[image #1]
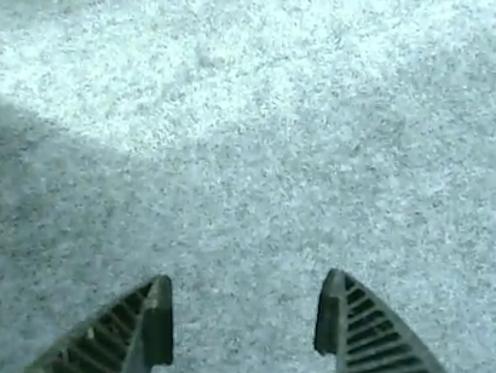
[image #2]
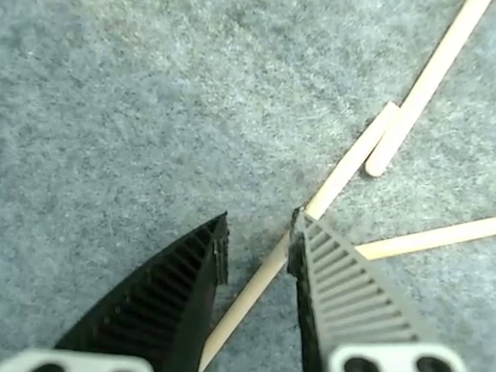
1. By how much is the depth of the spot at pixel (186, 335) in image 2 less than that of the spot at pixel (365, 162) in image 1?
12.4 centimetres
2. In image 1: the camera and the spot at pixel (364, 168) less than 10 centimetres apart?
No
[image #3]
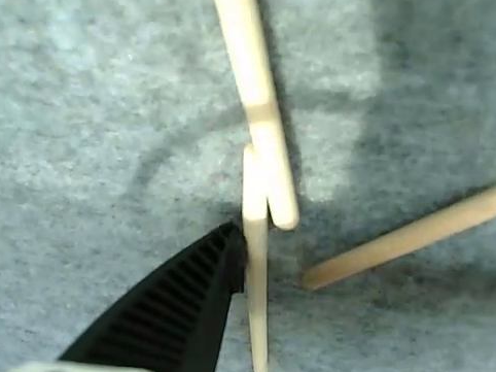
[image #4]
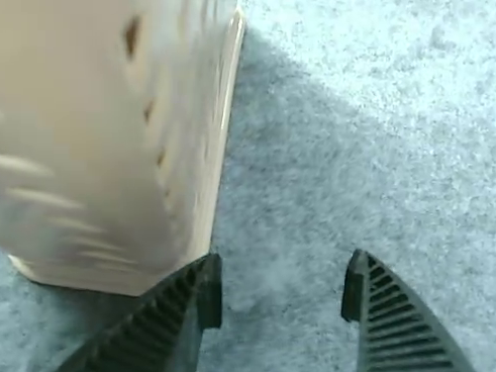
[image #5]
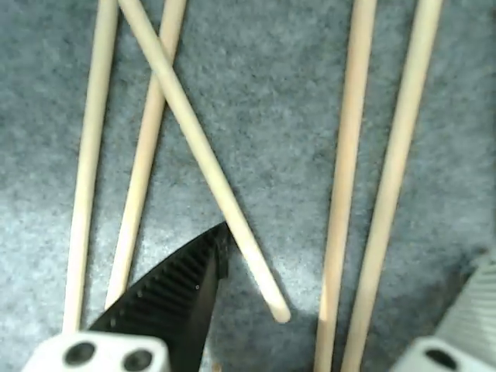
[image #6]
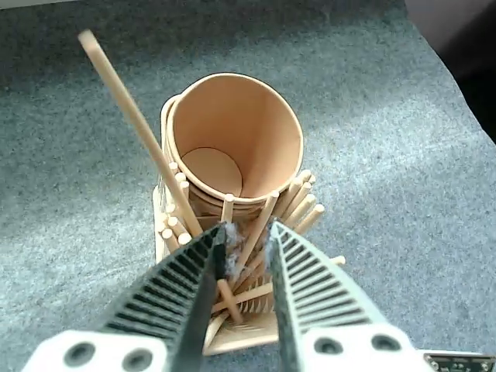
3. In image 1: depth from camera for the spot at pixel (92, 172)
Approximately 19.6 centimetres
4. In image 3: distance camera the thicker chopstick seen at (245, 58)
Approximately 9.8 centimetres
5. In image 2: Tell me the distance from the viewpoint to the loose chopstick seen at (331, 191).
Approximately 16.3 centimetres
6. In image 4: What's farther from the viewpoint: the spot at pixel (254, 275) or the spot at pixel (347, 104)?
The spot at pixel (347, 104)
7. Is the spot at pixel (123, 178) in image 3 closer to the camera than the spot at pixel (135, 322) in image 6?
No
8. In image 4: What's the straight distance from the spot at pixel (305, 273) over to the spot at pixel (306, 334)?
Approximately 2.2 centimetres
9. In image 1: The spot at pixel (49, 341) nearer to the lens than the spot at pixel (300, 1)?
Yes
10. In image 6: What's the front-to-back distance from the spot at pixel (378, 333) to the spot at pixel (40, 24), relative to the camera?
Approximately 34.6 centimetres
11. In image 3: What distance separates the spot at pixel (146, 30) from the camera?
Approximately 10.5 centimetres
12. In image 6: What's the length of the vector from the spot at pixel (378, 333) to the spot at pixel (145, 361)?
Approximately 5.0 centimetres
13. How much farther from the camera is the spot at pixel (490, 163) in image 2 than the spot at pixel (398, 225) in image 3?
2.8 centimetres
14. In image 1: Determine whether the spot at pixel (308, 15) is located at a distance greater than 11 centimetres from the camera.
Yes
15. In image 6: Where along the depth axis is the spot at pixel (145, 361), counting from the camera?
Approximately 7.3 centimetres
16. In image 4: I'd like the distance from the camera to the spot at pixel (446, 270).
Approximately 17.6 centimetres
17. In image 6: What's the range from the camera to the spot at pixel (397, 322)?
Approximately 33.1 centimetres
